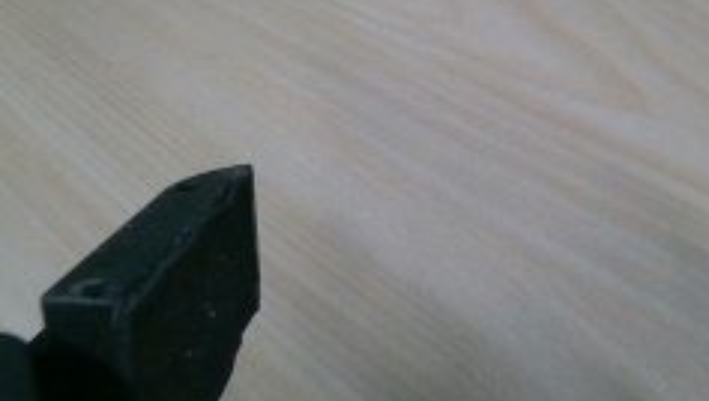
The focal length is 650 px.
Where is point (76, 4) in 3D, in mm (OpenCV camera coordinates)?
(-80, -57, 197)

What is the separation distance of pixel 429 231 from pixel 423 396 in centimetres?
3.6

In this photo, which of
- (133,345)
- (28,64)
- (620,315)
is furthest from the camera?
(28,64)

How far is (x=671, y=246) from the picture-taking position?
5.40 inches

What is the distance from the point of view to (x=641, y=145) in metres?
0.151

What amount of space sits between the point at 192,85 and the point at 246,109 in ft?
0.058

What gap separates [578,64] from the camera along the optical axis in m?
0.166

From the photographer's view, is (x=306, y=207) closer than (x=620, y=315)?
No

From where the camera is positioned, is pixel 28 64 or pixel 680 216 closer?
pixel 680 216

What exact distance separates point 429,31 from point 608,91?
52 mm

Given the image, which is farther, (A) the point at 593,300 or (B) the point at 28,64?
(B) the point at 28,64

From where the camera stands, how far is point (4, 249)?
0.157m

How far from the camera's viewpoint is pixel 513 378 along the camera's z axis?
12.8 cm

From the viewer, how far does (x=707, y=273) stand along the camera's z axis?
0.133 meters

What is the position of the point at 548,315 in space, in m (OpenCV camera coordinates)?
(0.041, 0.024, 0.133)

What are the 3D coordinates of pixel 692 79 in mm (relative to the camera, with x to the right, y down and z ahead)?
(89, -32, 159)

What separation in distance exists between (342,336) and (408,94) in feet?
0.213

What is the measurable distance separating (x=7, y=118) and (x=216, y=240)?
123 millimetres

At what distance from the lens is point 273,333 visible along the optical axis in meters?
0.139

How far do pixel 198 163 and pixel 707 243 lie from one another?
0.120 meters

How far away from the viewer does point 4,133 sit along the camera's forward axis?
0.175m

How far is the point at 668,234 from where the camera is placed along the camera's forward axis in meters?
0.138

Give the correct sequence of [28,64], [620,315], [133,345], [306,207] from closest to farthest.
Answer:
[133,345], [620,315], [306,207], [28,64]
